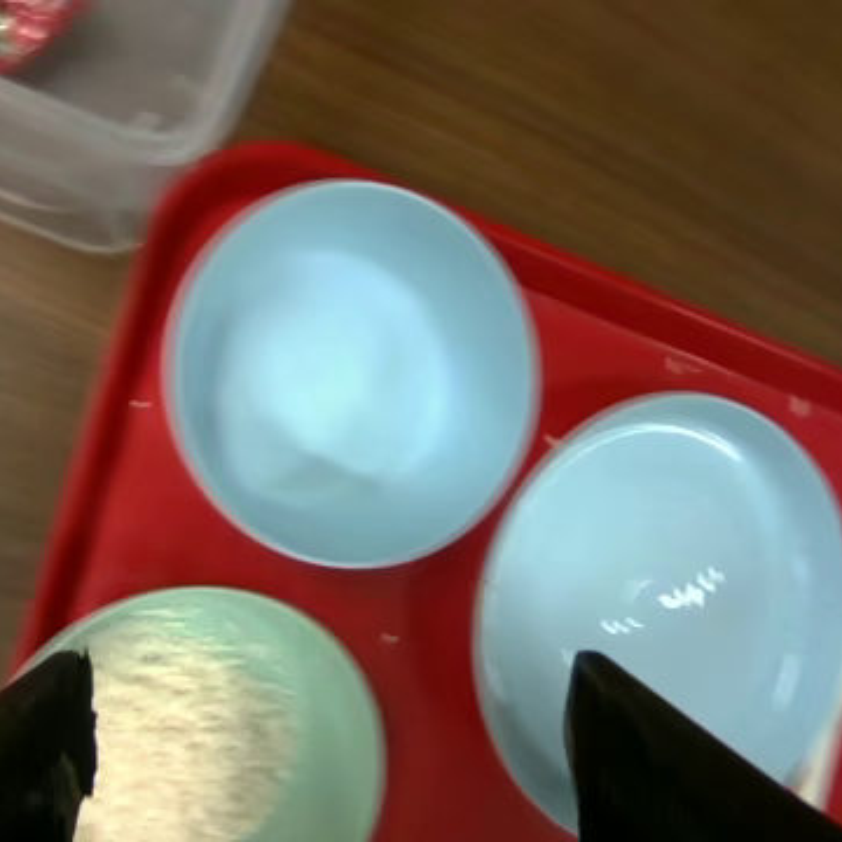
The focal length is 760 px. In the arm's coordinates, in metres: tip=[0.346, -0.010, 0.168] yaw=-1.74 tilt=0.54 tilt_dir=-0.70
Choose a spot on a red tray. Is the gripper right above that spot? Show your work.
Red tray: pixel (143, 539)
Where the gripper would land: (184, 522)
Offset right in the image ≈ -0.014 m
Offset up in the image ≈ -0.005 m
Image right, in the arm's axes = (cos(yaw), sin(yaw)) = (cos(-1.74), sin(-1.74)) = (-0.168, -0.986)
Image up, in the arm's axes = (-sin(yaw), cos(yaw)) = (0.986, -0.168)
Move = offset right * image right + offset up * image up = -0.014 * (-0.168, -0.986) + (-0.005) * (0.986, -0.168) = (-0.003, 0.015) m
Goal = tip + move = (0.346, -0.010) + (-0.003, 0.015) = (0.343, 0.005) m
Distance to move = sqrt((-0.003)^2 + 0.015^2) = 0.015 m
Lined up (within 0.02 m)? 0.015 < 0.02, so yes
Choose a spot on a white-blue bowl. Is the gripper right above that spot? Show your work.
White-blue bowl: pixel (352, 349)
Where the gripper would land: (184, 522)
Offset right in the image ≈ 0.059 m
Offset up in the image ≈ 0.062 m
Image right, in the arm's axes = (cos(yaw), sin(yaw)) = (cos(-1.74), sin(-1.74)) = (-0.168, -0.986)
Image up, in the arm's axes = (-sin(yaw), cos(yaw)) = (0.986, -0.168)
Move = offset right * image right + offset up * image up = 0.059 * (-0.168, -0.986) + 0.062 * (0.986, -0.168) = (0.051, -0.069) m
Goal = tip + move = (0.346, -0.010) + (0.051, -0.069) = (0.397, -0.079) m
Distance to move = sqrt(0.051^2 + (-0.069)^2) = 0.086 m
Lined up (within 0.02 m)? 0.086 >= 0.02, so no
